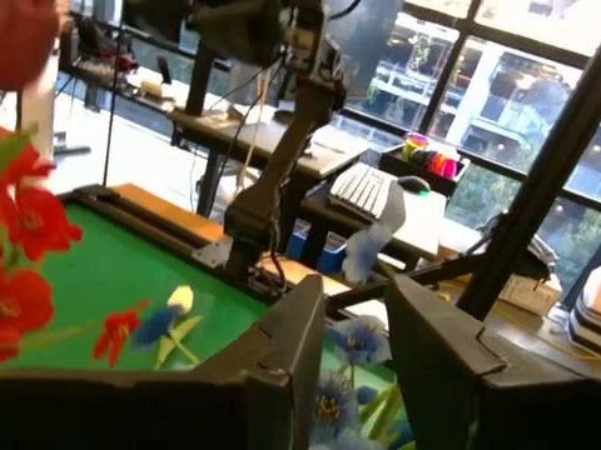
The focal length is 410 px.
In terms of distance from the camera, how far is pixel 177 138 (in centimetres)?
115.7

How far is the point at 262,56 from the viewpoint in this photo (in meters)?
0.329

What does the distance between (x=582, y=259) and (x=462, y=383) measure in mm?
3582

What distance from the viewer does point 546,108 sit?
110.32 inches

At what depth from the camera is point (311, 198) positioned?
1003 mm

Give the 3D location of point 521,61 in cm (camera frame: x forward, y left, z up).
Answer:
(276.1, -153.2, 113.3)

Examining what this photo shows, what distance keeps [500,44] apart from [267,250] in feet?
9.352

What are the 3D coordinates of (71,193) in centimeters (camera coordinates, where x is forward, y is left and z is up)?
(79.0, 44.1, 6.2)

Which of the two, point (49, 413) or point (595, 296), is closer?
point (49, 413)

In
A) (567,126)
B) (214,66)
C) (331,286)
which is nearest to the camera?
(567,126)

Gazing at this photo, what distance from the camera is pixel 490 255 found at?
0.519 meters

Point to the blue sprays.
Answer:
[343,394]

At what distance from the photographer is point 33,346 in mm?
474

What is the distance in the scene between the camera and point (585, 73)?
1.446 feet

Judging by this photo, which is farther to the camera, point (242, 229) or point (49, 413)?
point (242, 229)

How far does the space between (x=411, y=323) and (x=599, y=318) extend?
3.172 meters

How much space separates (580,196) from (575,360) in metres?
1.161

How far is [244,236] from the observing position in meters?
0.659
